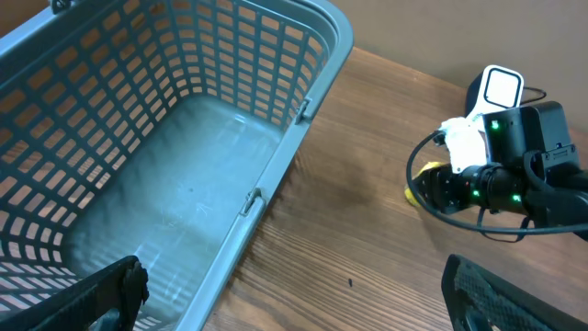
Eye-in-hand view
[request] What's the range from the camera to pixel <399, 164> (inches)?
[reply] Estimated at 23.6 inches.
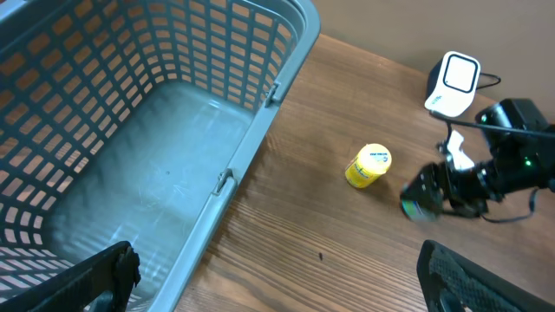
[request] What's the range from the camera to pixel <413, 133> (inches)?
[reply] Estimated at 25.1 inches.
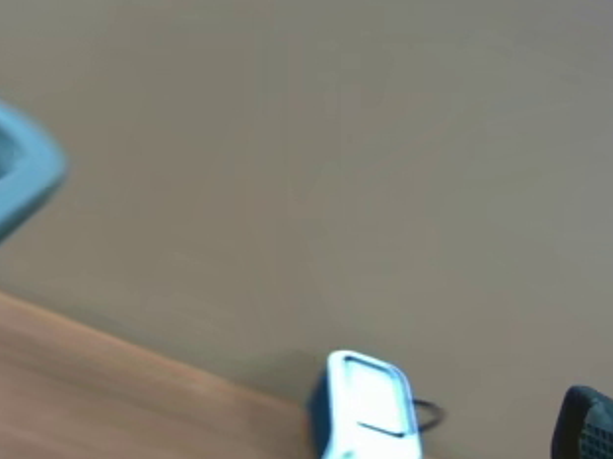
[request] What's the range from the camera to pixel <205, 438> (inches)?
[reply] Estimated at 23.4 inches.
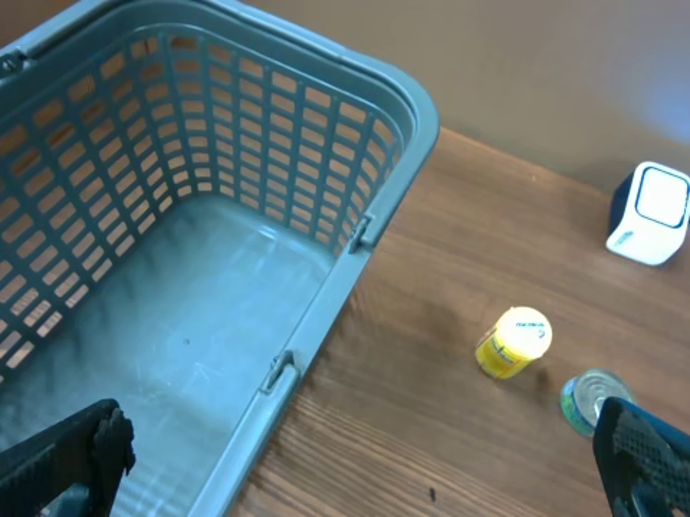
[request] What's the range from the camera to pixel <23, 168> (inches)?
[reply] Estimated at 14.9 inches.
